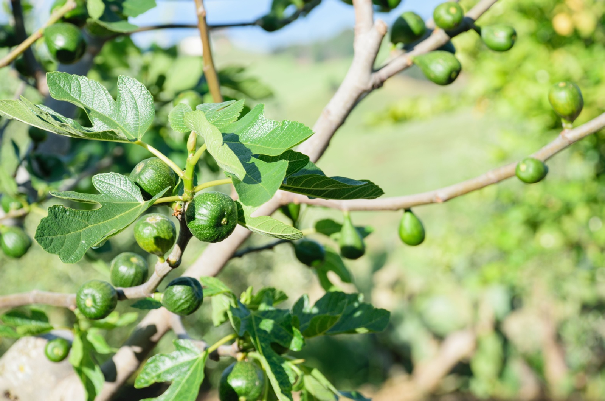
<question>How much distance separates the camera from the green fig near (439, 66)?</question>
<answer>704 mm</answer>
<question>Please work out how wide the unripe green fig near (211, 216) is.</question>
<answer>35 mm</answer>
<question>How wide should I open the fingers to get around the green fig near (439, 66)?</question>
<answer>33 mm</answer>
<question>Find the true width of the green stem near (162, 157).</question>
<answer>4 mm</answer>
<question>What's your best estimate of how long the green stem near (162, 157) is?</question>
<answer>40 mm</answer>
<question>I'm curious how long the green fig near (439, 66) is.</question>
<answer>49 mm</answer>
